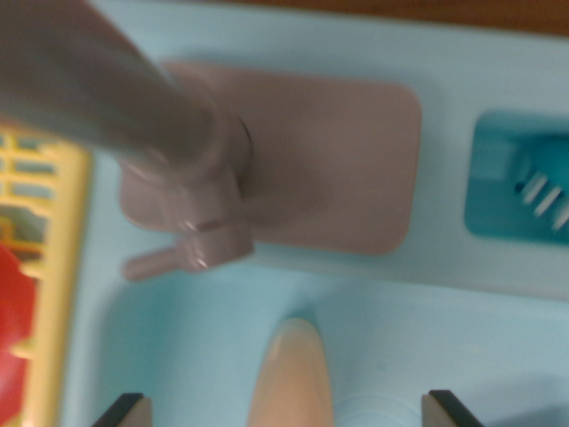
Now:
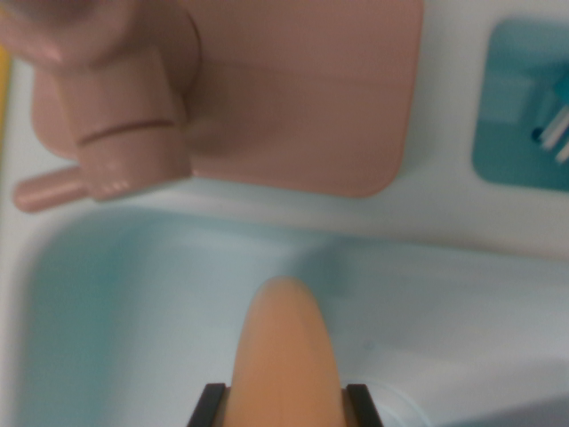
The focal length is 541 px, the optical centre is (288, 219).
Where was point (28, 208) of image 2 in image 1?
[132, 278]
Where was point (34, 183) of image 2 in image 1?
[140, 260]
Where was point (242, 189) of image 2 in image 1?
[280, 247]
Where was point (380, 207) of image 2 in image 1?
[389, 260]
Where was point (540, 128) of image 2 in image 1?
[522, 183]
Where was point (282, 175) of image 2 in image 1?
[313, 239]
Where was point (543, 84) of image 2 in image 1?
[523, 148]
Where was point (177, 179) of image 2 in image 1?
[244, 257]
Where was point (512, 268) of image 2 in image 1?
[501, 297]
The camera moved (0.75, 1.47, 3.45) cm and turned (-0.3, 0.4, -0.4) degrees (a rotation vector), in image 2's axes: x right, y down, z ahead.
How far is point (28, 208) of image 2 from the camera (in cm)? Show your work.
In image 1: (132, 278)
Lens distortion: small
Corrected for the turn = (132, 278) rotated by (0.3, -0.4, 0.4) degrees = (128, 274)
Parallax in x = 128 − 28 = 100 px
Pixels from centre = 128 − 288 = -160 px
Depth = (focal length × move right − pixels from centre × move ahead) / parallax = (541 × 0.75 − (-160) × 3.45) / 100 = (405.75 − (-552)) / 100 = 957.75 / 100 = 9.6 cm
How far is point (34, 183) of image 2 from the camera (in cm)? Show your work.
In image 1: (140, 260)
Lens distortion: small
Corrected for the turn = (140, 260) rotated by (0.3, -0.4, 0.4) degrees = (136, 256)
Parallax in x = 136 − 34 = 102 px
Pixels from centre = 136 − 288 = -152 px
Depth = (focal length × move right − pixels from centre × move ahead) / parallax = (541 × 0.75 − (-152) × 3.45) / 102 = (405.75 − (-524.4)) / 102 = 930.15 / 102 = 9.1 cm
